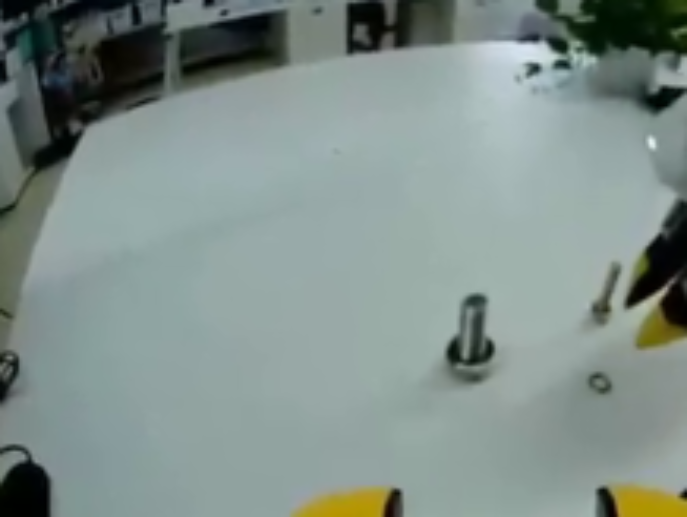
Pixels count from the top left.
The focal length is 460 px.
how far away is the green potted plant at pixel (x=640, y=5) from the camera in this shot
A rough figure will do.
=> 27 in
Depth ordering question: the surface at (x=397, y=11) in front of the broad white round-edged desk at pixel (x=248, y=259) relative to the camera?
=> no
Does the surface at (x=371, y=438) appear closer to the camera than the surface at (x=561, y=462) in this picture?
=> no
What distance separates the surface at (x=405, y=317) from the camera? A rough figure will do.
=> 15 in
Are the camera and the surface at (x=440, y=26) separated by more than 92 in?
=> yes
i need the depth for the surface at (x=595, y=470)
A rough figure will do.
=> 10 in
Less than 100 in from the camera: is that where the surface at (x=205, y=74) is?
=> no
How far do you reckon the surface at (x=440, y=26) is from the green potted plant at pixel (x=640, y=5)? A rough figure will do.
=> 118 in
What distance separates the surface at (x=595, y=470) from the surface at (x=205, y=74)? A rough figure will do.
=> 192 in
